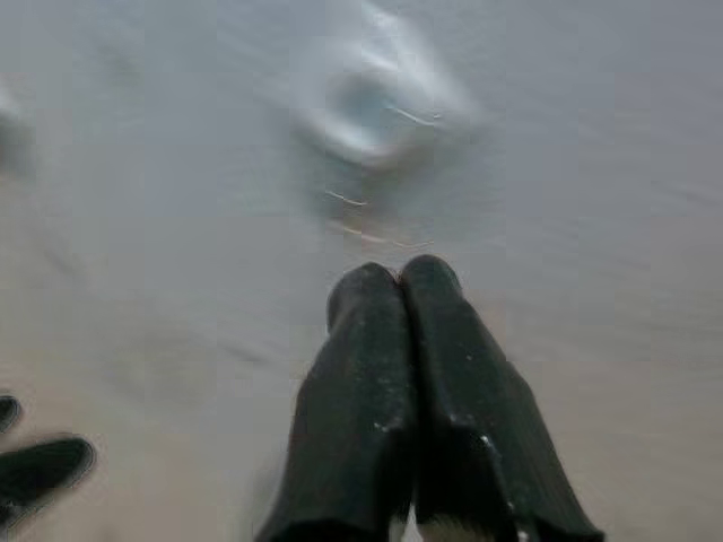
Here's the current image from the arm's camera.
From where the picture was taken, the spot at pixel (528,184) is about 12.5 cm away.
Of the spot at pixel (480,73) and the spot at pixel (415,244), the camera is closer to the spot at pixel (480,73).
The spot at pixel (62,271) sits 25.8 cm from the camera.
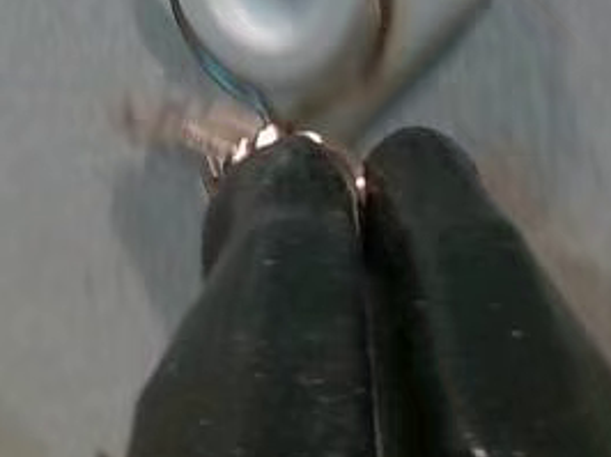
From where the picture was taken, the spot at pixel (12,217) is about 17.9 cm away.
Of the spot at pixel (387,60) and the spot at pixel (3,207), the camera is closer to the spot at pixel (387,60).
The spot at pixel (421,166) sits 10.7 cm from the camera.
